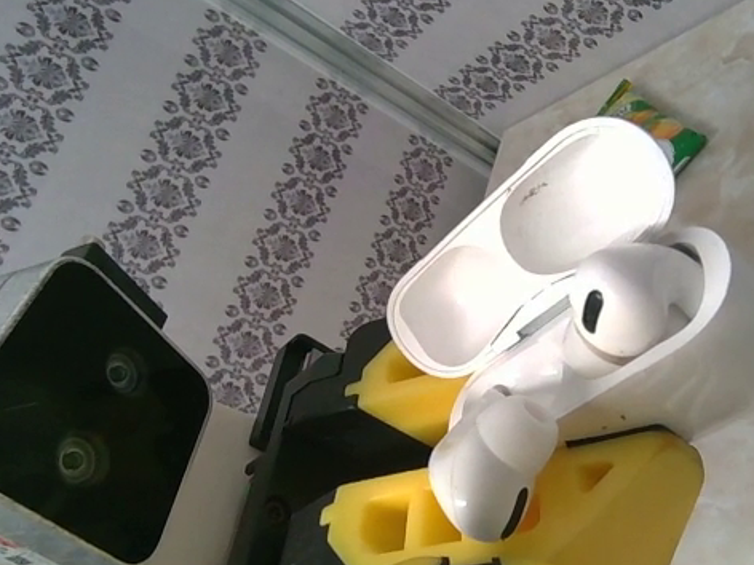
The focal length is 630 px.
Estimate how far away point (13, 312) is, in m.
0.09
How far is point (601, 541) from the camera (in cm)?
9.7
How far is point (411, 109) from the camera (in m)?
0.80
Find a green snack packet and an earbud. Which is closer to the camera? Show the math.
Green snack packet: pixel (681, 142), depth ≈ 51.1 cm
Earbud: pixel (631, 291), depth ≈ 8.5 cm
Compare the depths: 8.5 < 51.1
Closer: earbud
